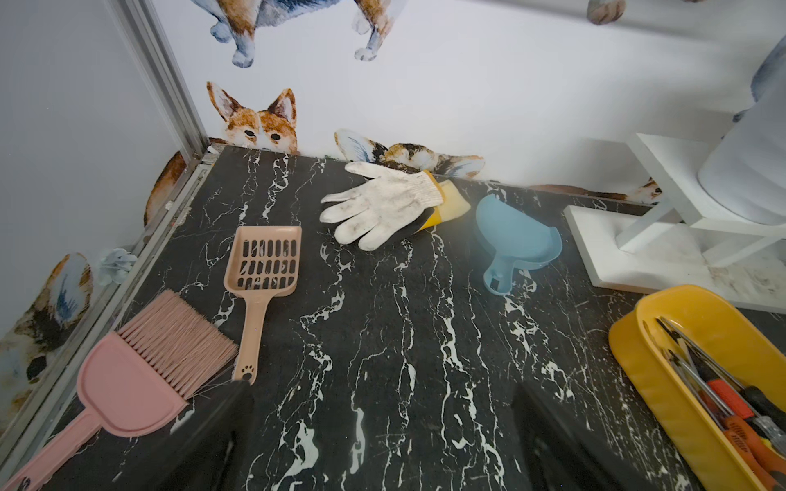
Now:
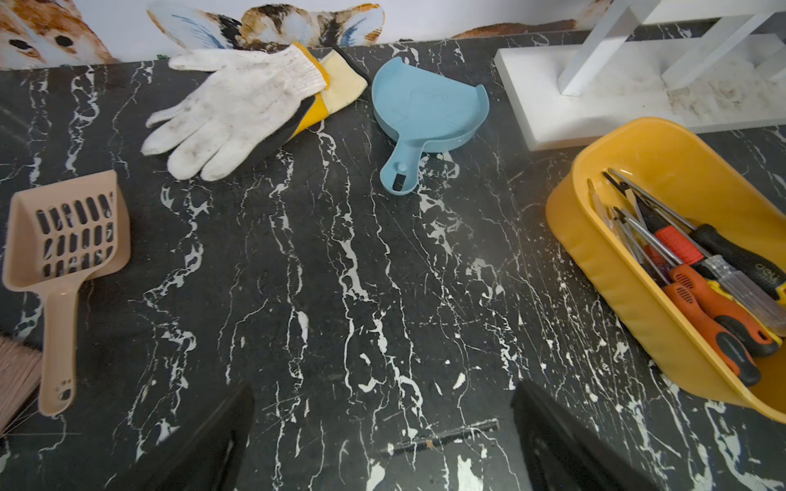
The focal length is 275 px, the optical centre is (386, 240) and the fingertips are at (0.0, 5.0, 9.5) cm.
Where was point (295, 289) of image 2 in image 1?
[407, 345]
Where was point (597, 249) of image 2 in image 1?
[658, 380]
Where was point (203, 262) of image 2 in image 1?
[343, 305]
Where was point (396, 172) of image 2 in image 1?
[492, 277]
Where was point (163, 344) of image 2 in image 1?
[309, 360]
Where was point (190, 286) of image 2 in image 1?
[332, 321]
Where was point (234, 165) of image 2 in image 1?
[379, 243]
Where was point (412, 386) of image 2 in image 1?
[495, 456]
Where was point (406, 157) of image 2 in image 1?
[500, 268]
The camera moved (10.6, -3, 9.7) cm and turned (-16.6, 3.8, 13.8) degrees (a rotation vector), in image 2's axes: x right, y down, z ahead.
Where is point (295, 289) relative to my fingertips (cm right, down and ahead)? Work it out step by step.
Match in image 1: (407, 345)
Lens distortion: small
Corrected for the turn = (407, 345) rotated by (16.6, -3.8, -13.8) degrees = (402, 256)
Disparity in x = 402 - 295 = 107 px
Pixels from centre = 402 - 386 = 16 px
Depth = (focal length * move right - pixels from centre * move ahead) / disparity = (275 * 10.6 - 16 * 9.7) / 107 = (2915 - 155.2) / 107 = 2759.8 / 107 = 25.8 cm
Right of the camera: about -8.6 cm
Down from the camera: about 4.3 cm
From the fingertips = (right, down, depth) - fingertips = (-8.6, 4.3, 25.8) - (0.0, 5.0, 9.5) = (-8.6, -0.7, 16.3) cm
Would closing now pinch that exact spot? no
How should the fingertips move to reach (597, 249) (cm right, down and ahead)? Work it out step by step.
Match in image 1: (658, 380)
Lens distortion: small
Corrected for the turn = (658, 380) rotated by (16.6, -3.8, -13.8) degrees = (622, 230)
Disparity in x = 622 - 597 = 25 px
Pixels from centre = 622 - 386 = 236 px
Depth = (focal length * move right - pixels from centre * move ahead) / disparity = (275 * 10.6 - 236 * 9.7) / 25 = (2915 - 2289.2) / 25 = 625.8 / 25 = 25.0 cm
Right of the camera = (x - centre x) * depth / focal length = (597 - 386) * 25.0 / 275 = 19.2 cm
Down from the camera = (y - centre y) * depth / focal length = (249 - 240) * 25.0 / 275 = 0.8 cm
From the fingertips = (right, down, depth) - fingertips = (19.2, 0.8, 25.0) - (0.0, 5.0, 9.5) = (19.2, -4.2, 15.5) cm
Would closing now pinch that exact spot? no
